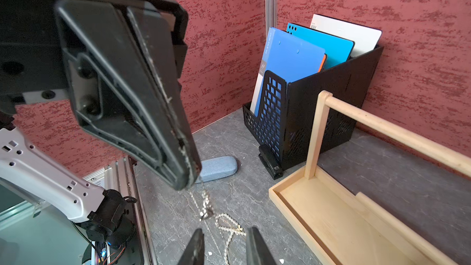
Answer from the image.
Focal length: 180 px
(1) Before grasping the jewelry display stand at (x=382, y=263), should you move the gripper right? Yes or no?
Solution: yes
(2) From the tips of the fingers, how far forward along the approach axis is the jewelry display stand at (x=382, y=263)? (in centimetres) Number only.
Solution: 14.9
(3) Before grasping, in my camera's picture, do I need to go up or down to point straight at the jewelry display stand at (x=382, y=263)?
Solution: down
